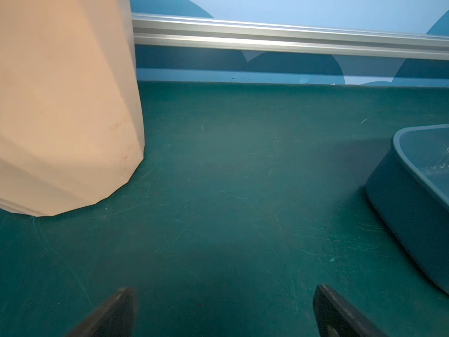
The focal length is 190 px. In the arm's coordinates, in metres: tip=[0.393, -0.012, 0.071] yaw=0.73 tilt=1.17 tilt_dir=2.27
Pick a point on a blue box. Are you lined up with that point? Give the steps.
Blue box: at (425, 227)
Going straight down, the gripper lands at: (218, 305)
Gap right in the image ≈ 0.161 m
Gap up in the image ≈ 0.045 m
Image right, in the arm's axes = (cos(yaw), sin(yaw)) = (cos(0.73), sin(0.73)) = (0.745, 0.667)
Image up, in the arm's axes = (-sin(yaw), cos(yaw)) = (-0.667, 0.745)
Move = gap right × image right + gap up × image up = 0.161 × (0.745, 0.667) + 0.045 × (-0.667, 0.745) = (0.090, 0.141) m
New position = tip + move = (0.393, -0.012) + (0.090, 0.141) = (0.483, 0.129) m
Distance to move = √(0.090² + 0.141²) = 0.167 m
Lined up (within 0.02 m)? 0.167 ≥ 0.02, so no
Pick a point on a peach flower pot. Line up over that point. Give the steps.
Peach flower pot: at (46, 102)
Going straight down, the gripper lands at: (218, 305)
Gap right in the image ≈ -0.103 m
Gap up in the image ≈ 0.074 m
Image right, in the arm's axes = (cos(yaw), sin(yaw)) = (cos(0.73), sin(0.73)) = (0.745, 0.667)
Image up, in the arm's axes = (-sin(yaw), cos(yaw)) = (-0.667, 0.745)
Move = gap right × image right + gap up × image up = -0.103 × (0.745, 0.667) + 0.074 × (-0.667, 0.745) = (-0.126, -0.014) m
New position = tip + move = (0.393, -0.012) + (-0.126, -0.014) = (0.267, -0.026) m
Distance to move = √((-0.126)² + (-0.014)²) = 0.127 m
Already lined up (within 0.02 m)? 0.127 ≥ 0.02, so no
